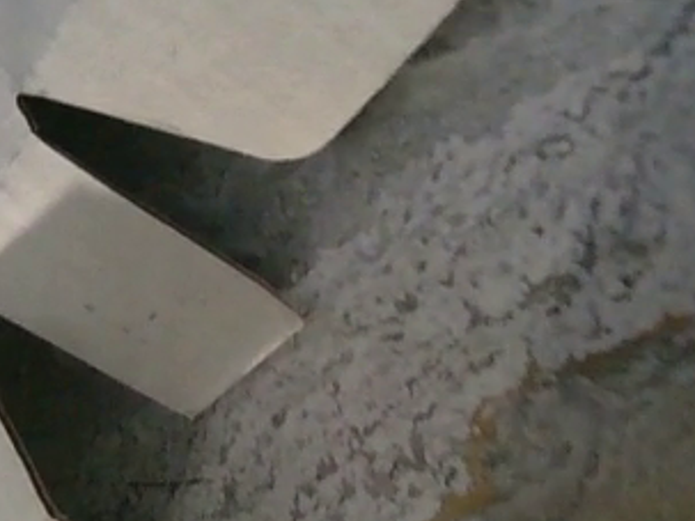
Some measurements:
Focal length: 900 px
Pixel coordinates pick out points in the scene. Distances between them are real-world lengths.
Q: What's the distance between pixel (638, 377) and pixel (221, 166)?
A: about 4.6 cm
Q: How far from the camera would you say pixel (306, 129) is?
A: about 8.5 cm
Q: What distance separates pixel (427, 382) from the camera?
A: about 9.2 cm
